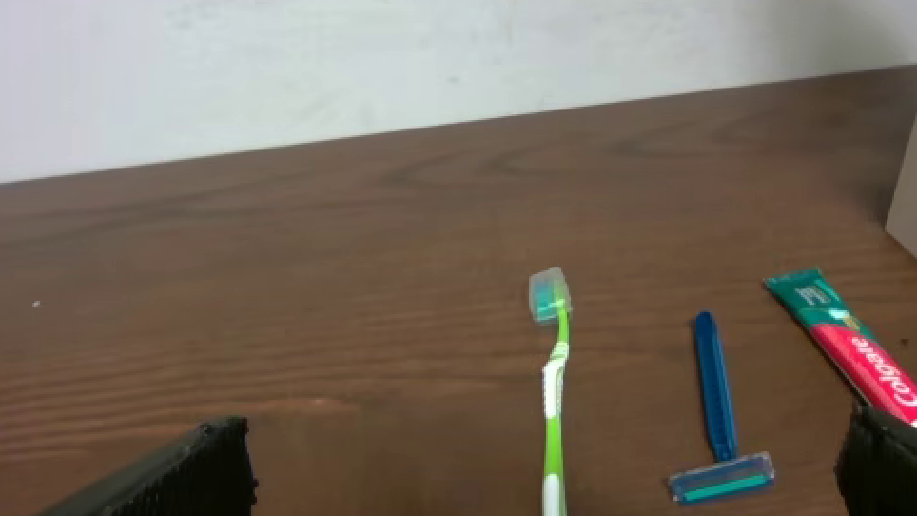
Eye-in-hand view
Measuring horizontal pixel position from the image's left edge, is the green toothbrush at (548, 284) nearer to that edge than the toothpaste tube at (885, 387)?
Yes.
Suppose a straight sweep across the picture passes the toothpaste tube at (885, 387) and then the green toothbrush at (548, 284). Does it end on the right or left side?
Left.
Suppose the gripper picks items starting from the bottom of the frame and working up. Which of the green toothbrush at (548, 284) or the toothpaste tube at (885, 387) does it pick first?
The toothpaste tube.
